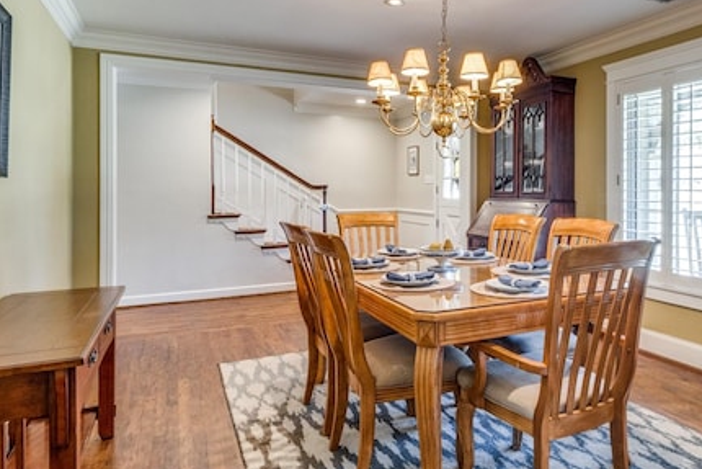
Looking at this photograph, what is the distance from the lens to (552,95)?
4.15 metres

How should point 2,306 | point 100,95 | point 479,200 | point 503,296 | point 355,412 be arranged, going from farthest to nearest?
point 479,200 → point 100,95 → point 355,412 → point 2,306 → point 503,296

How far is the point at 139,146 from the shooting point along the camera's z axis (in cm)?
579

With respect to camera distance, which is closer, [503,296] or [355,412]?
[503,296]

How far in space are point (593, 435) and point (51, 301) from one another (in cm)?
260

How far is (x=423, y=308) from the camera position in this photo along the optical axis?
181 cm

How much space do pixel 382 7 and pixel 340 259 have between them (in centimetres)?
222

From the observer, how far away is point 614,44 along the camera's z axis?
378cm

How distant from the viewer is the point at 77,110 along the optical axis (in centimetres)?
430

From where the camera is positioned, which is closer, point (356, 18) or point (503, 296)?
point (503, 296)

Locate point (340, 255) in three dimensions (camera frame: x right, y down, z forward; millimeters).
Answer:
(-28, 74, 1858)

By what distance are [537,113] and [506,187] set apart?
0.76m

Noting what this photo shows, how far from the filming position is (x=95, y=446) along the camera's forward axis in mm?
2624

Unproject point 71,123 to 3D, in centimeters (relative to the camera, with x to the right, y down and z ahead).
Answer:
(-213, -87, 423)

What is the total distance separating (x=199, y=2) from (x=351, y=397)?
2741 mm

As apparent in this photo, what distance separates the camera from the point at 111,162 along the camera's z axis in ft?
14.4

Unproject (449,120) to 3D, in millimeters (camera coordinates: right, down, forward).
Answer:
(570, -652, 2819)

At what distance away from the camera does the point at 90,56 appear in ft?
14.1

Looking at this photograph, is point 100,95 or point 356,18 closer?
point 356,18

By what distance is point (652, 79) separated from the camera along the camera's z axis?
348 cm

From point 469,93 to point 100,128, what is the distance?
309cm

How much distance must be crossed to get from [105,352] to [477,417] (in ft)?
6.06

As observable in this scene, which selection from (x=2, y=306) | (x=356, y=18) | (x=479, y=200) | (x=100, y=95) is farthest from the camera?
(x=479, y=200)
